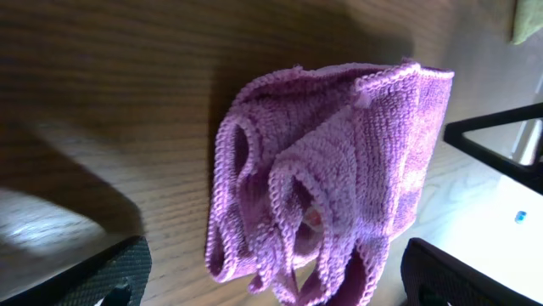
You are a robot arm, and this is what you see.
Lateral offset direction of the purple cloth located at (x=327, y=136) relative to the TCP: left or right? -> Right.
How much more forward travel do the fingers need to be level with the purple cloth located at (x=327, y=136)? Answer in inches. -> 0.7 in.
